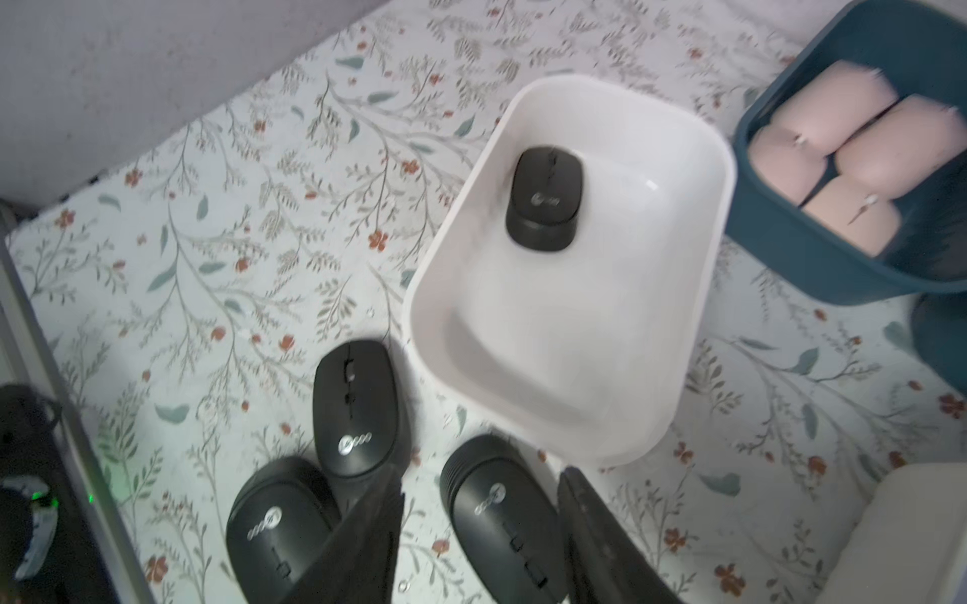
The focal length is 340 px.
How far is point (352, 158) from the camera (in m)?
0.325
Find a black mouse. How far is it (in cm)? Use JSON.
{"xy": [360, 424], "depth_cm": 21.7}
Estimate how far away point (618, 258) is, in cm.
28.8
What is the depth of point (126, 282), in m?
0.286
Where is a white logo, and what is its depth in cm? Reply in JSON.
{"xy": [273, 517], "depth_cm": 20.1}
